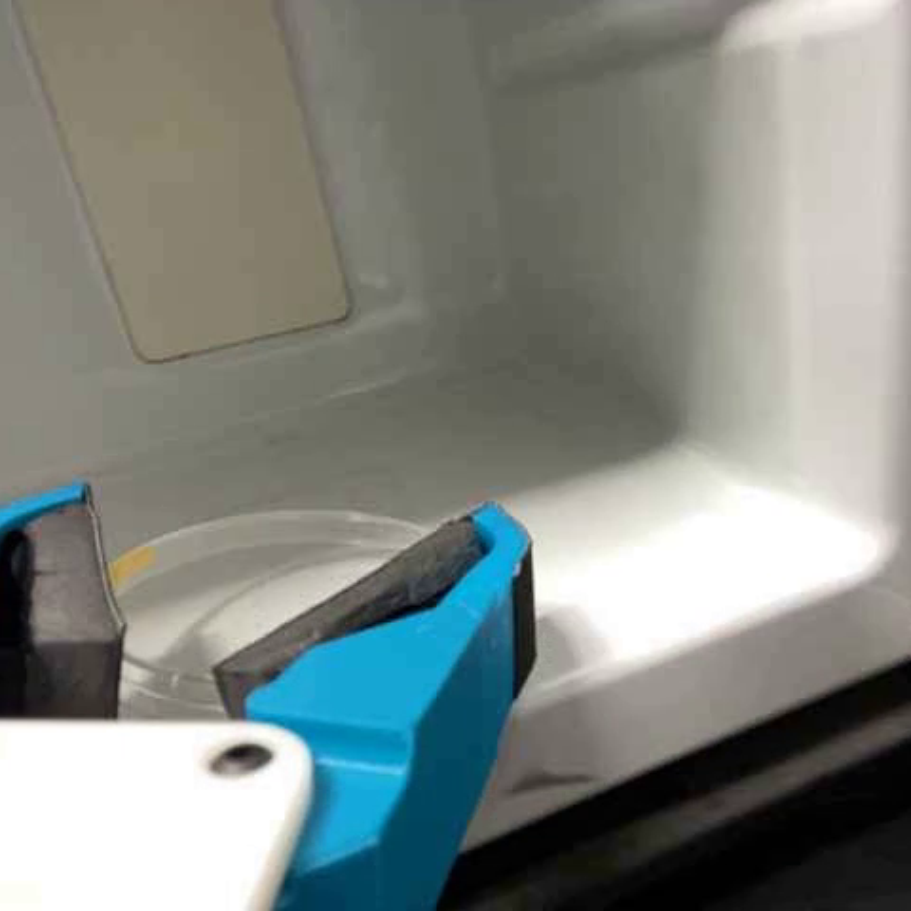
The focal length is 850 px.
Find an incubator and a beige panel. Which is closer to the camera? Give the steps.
Incubator: pixel (777, 285), depth ~ 23.9 cm
Beige panel: pixel (185, 171), depth ~ 39.2 cm
Compare the depths: 23.9 < 39.2
Closer: incubator
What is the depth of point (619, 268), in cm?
33.5
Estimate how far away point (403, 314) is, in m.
0.444
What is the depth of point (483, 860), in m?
0.216
